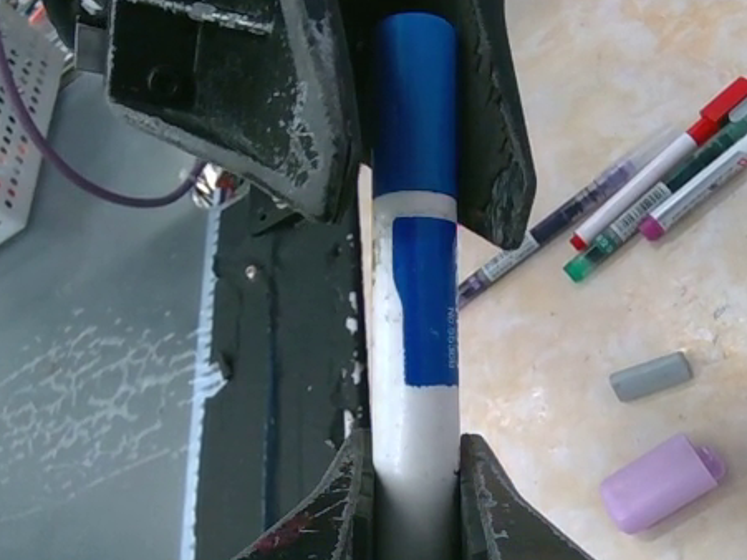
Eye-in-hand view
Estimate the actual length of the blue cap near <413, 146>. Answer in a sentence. In the real world, the longest dimension of the blue cap near <413, 146> is about 3.0 centimeters.
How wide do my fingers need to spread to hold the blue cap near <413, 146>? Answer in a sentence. A grasp on the blue cap near <413, 146> requires a jaw opening of about 1.3 centimeters.
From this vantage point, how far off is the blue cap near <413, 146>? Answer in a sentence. Measured from the camera, the blue cap near <413, 146> is 11.7 centimeters away.
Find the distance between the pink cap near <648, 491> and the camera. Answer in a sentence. From the viewpoint of this photo, the pink cap near <648, 491> is 26.3 centimeters away.
